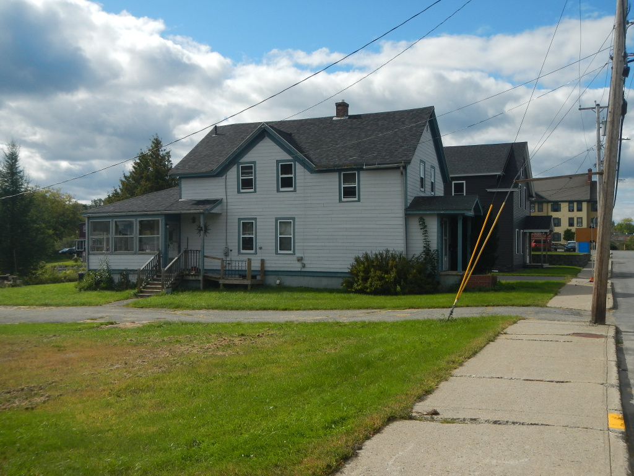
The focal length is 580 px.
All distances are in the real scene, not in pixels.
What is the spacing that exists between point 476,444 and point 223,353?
6302mm

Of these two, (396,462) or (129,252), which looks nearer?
(396,462)

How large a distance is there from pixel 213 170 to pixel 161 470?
23.4m

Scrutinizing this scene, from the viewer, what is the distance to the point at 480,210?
28.3m

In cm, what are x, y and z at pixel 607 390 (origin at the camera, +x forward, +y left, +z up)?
(748, -376, -196)

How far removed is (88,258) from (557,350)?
24.3m

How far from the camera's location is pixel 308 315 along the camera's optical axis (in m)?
17.9

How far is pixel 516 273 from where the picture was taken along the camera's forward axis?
117 feet

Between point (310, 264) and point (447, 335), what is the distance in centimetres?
1470

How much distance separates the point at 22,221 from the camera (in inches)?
1523

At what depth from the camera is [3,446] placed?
595 cm

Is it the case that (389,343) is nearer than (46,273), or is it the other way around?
(389,343)

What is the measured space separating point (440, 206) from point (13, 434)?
20.5 m

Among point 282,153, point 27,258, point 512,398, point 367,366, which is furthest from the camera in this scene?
point 27,258

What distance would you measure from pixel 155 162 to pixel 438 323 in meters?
46.7

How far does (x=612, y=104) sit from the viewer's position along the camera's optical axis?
14.1m

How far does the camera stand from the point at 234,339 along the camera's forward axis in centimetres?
1246

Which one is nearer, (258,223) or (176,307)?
(176,307)

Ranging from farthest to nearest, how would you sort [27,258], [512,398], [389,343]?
1. [27,258]
2. [389,343]
3. [512,398]

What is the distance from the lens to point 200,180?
2852cm

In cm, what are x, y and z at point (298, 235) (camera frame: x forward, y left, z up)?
(2647, 86, 13)

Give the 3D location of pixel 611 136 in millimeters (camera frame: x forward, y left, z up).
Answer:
(13945, -7096, 2440)

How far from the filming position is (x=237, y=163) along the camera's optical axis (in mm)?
27562
